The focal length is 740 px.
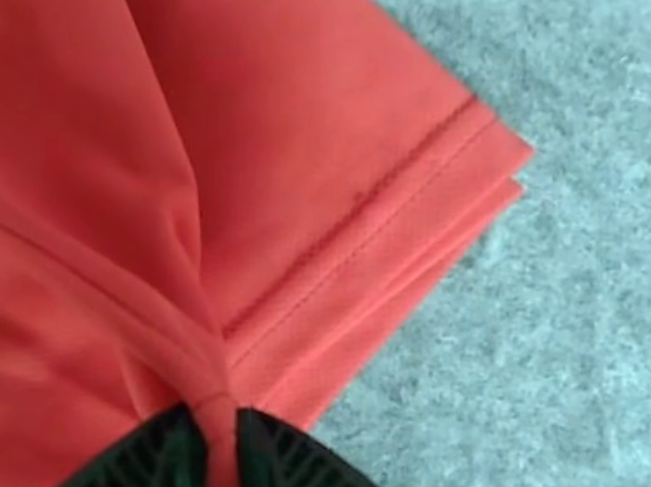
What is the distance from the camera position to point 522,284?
181mm

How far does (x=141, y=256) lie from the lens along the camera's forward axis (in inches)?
5.82

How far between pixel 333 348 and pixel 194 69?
6.6cm

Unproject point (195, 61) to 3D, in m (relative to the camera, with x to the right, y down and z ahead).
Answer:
(-0.028, -0.039, 0.159)

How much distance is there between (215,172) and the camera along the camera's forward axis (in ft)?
0.520

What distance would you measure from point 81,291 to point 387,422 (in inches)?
3.03

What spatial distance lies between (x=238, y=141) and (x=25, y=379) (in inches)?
2.61

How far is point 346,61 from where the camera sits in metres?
0.163

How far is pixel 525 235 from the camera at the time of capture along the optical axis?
181 mm

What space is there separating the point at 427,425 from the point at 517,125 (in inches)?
2.95

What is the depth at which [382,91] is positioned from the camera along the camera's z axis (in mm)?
164

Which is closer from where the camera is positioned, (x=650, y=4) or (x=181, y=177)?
(x=181, y=177)

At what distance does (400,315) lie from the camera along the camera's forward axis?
6.65 inches

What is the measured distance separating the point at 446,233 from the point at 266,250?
39mm

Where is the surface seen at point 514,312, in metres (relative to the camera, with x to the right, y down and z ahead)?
(0.045, 0.017, 0.180)

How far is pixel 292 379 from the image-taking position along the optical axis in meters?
0.155

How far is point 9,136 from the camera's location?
0.492ft

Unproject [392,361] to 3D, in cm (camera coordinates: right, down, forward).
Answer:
(1.6, 2.8, 17.6)

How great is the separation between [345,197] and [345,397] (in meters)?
0.048
